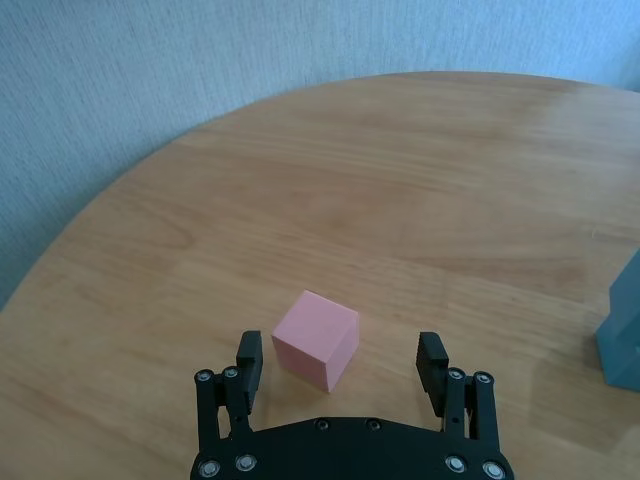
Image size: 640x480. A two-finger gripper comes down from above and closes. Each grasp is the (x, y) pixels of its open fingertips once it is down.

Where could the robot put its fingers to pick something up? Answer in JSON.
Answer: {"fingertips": [[282, 407], [347, 301]]}

